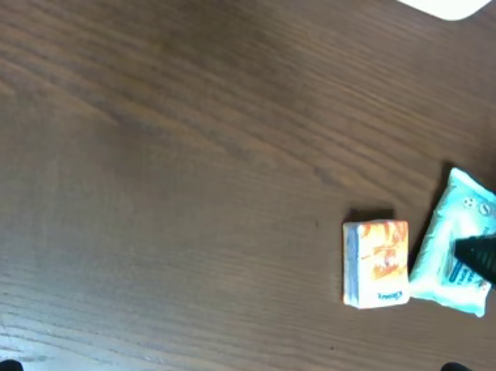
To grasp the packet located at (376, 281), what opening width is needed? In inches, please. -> Approx. 2 inches.
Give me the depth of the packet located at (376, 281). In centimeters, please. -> Approx. 36 centimeters.
